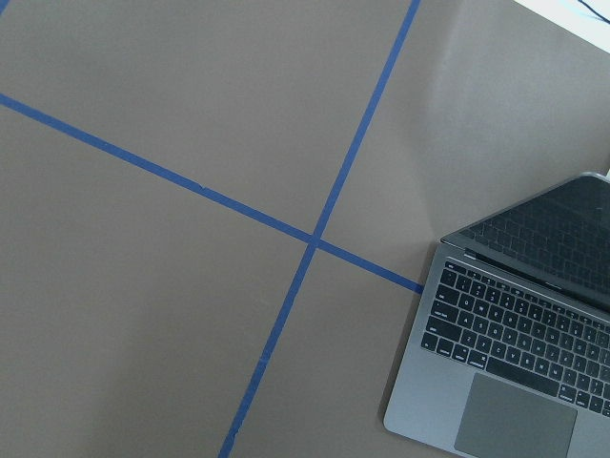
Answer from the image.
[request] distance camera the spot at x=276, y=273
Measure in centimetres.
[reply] I'd say 47.9 centimetres.
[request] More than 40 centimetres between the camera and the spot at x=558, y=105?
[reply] Yes.
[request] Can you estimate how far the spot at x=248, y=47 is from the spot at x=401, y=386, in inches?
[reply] They're about 16.4 inches apart.
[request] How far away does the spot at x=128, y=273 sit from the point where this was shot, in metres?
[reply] Roughly 0.454 metres from the viewpoint.
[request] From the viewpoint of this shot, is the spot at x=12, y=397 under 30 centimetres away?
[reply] No.
